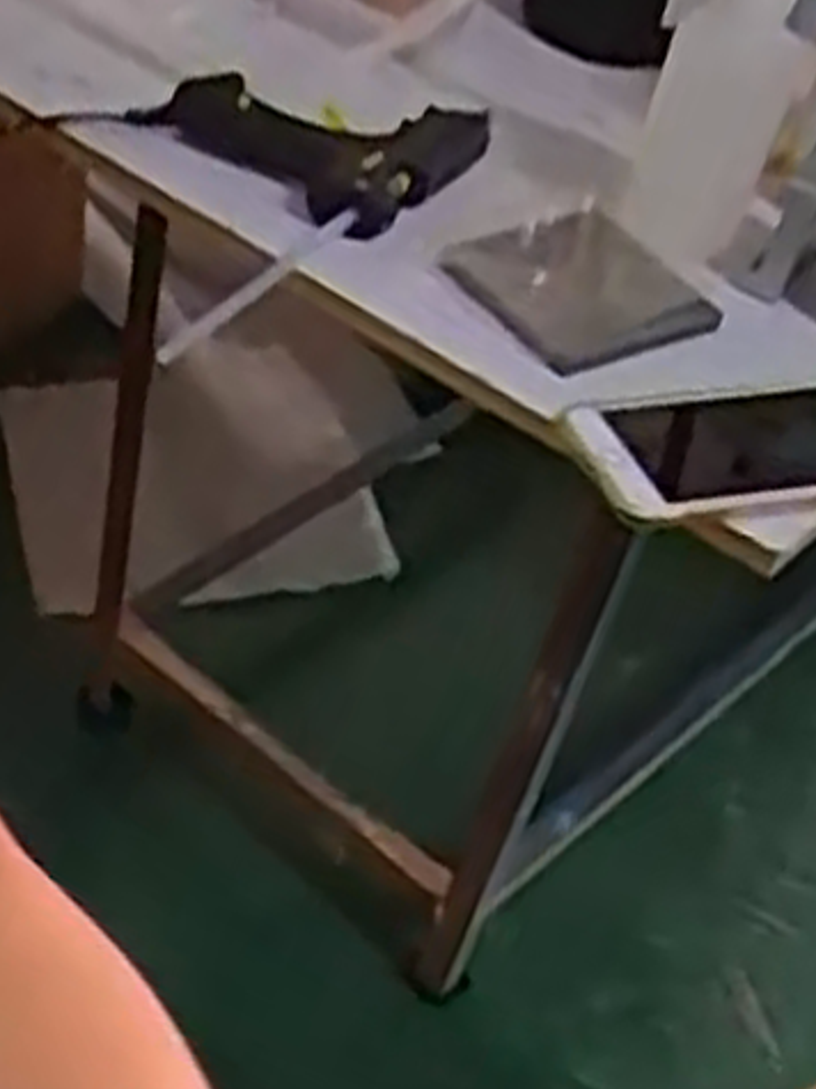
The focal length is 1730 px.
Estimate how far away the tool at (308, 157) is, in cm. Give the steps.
Edges: (124, 119), (468, 170)
Actual size across the line of sight ≈ 17.9 cm
Apparent size = sqrt((468 - 124)^2 + (170 - 119)^2) = 348 px
Depth = focal length * actual size / apparent size = 1730 * 17.9 / 348 = 89.0 cm
